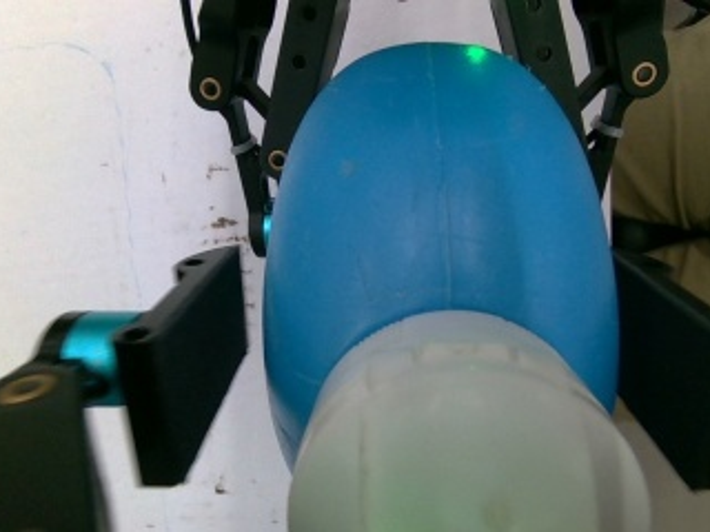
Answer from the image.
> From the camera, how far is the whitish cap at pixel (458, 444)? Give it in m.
0.053 meters from the camera.
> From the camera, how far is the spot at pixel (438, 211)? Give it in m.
0.070 meters from the camera.
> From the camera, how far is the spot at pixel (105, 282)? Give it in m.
0.323 meters from the camera.
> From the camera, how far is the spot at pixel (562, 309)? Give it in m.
0.071 meters from the camera.
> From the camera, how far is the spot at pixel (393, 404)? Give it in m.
0.057 meters from the camera.
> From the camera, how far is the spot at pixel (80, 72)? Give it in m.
0.307 meters from the camera.
